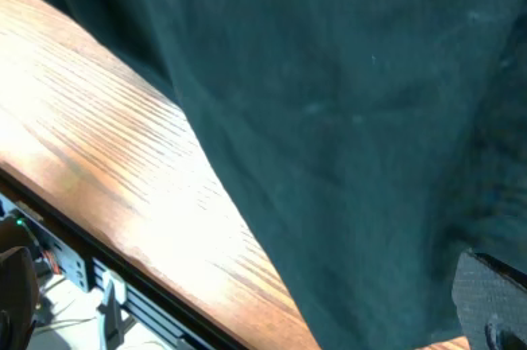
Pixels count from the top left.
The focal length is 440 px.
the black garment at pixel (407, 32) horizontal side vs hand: right
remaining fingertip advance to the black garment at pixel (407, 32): 11.3 cm
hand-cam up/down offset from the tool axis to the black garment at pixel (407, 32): 2.4 cm up
